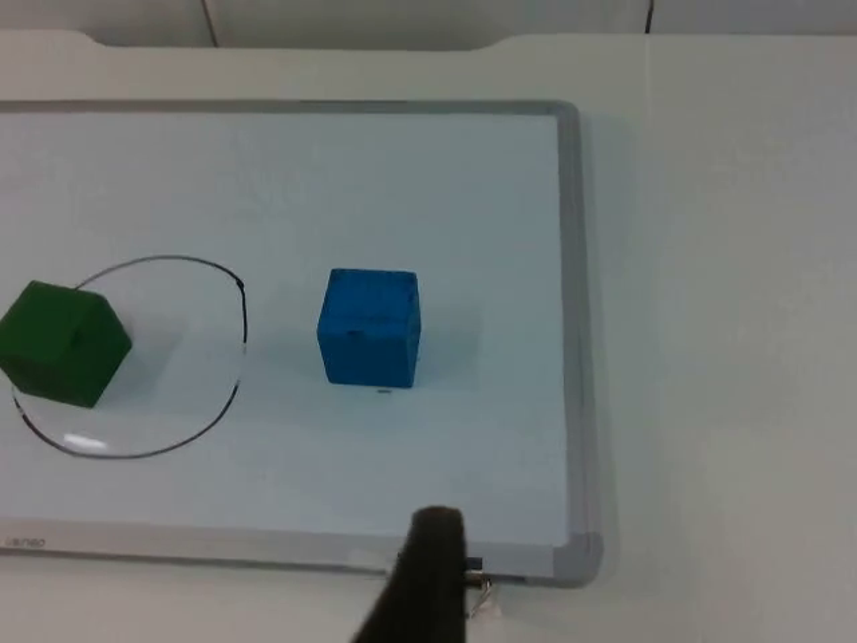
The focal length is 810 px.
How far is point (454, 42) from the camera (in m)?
0.739
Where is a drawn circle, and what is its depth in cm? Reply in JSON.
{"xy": [180, 304], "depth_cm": 52.3}
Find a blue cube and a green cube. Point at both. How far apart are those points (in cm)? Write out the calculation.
Blue cube: at (370, 327), depth ≈ 43.4 cm
Green cube: at (63, 338), depth ≈ 44.7 cm
Difference across the image ≈ 16.7 cm
Depth difference = 44.7 - 43.4 = 1.3 cm
Distance = sqrt(difference across the image^2 + depth difference^2) = sqrt(16.7^2 + 1.3^2) = 16.8 cm
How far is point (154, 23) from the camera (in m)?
0.762
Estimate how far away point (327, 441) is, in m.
0.451
